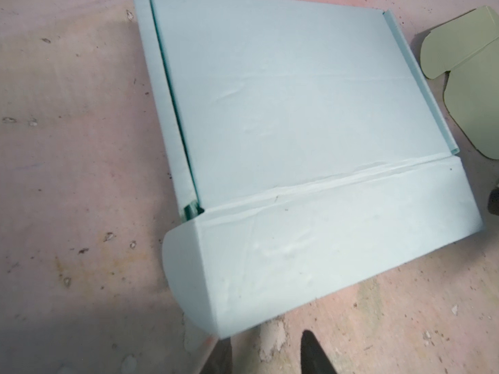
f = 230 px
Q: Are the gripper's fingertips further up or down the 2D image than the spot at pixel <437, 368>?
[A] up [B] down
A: A
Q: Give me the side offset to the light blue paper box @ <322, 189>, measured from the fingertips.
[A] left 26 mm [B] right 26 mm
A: B
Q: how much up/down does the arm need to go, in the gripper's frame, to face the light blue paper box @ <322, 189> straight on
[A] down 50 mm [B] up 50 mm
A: B
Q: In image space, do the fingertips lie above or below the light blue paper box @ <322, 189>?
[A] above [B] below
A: B
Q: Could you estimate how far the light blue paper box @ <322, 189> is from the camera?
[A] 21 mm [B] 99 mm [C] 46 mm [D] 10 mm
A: B
